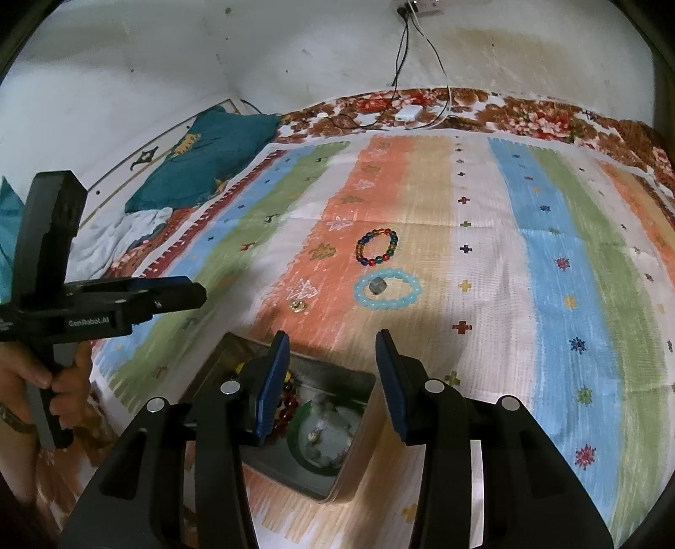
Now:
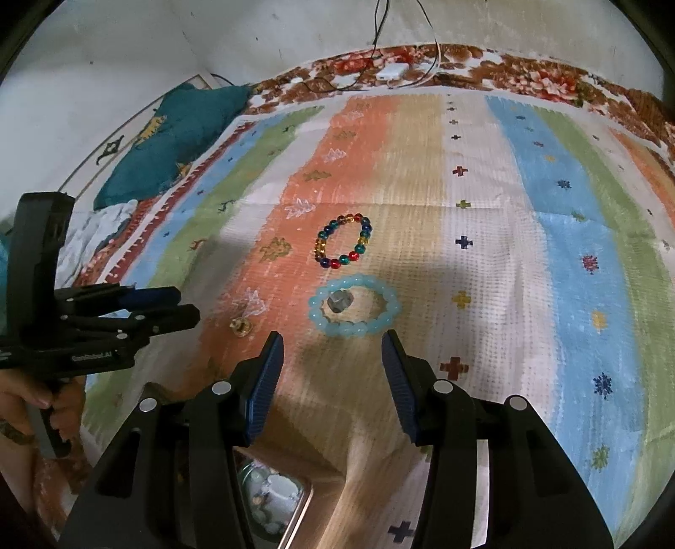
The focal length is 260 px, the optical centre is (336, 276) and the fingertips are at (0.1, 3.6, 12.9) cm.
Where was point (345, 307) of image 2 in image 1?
[381, 291]
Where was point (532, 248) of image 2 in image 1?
[516, 253]
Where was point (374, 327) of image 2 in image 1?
[404, 303]
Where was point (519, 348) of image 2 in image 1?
[508, 313]
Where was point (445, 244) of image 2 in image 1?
[452, 250]
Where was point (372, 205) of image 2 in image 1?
[398, 223]
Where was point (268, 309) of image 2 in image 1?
[319, 293]
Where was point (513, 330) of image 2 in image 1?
[503, 303]
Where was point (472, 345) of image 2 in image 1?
[474, 313]
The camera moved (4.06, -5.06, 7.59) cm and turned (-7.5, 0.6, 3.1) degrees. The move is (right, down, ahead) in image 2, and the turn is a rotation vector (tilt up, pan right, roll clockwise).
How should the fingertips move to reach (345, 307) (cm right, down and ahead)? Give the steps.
In image 1: (381, 291)
Lens distortion: small
Corrected for the turn = (381, 291) rotated by (7.5, -0.6, -3.1) degrees = (378, 255)
Disparity in y = 255 - 307 = -52 px
Pixels from centre = 255 - 276 = -21 px
Depth = (focal length * move down - pixels from centre * move ahead) / disparity = (260 * (-5.06) - (-21) * 7.59) / (-52) = (-1315.6 - (-159.39)) / (-52) = -1156.21 / (-52) = 22.2 cm
Right of the camera = (x - centre x) * depth / focal length = (345 - 336) * 22.2 / 260 = 0.8 cm
Down from the camera = (y - centre y) * depth / focal length = (307 - 276) * 22.2 / 260 = 2.6 cm
Offset = (right, down, depth) - fingertips = (0.8, 2.6, 22.2) - (0.1, 3.6, 12.9) = (0.7, -1.0, 9.3) cm
Would the fingertips close on that exact spot? no
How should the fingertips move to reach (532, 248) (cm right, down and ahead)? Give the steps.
In image 1: (516, 253)
Lens distortion: too large to triangulate
Depth by eye: about 18.7 cm
Right of the camera: about 17.9 cm
Down from the camera: about -2.5 cm
Offset = (right, down, depth) - fingertips = (17.9, -2.5, 18.7) - (0.1, 3.6, 12.9) = (17.8, -6.1, 5.8) cm
Would the fingertips close on that exact spot? no
